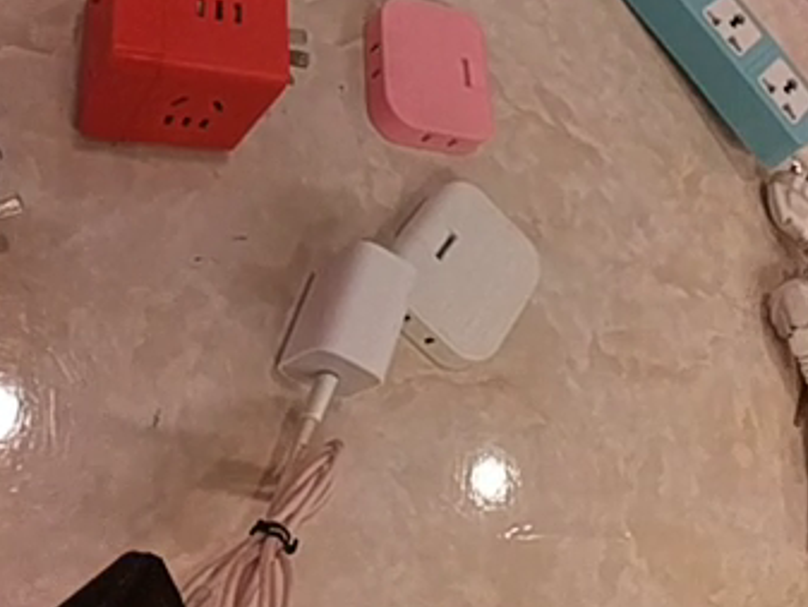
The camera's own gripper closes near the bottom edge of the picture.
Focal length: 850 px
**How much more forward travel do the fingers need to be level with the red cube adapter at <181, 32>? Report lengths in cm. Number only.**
17.4

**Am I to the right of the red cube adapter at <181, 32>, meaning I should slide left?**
yes

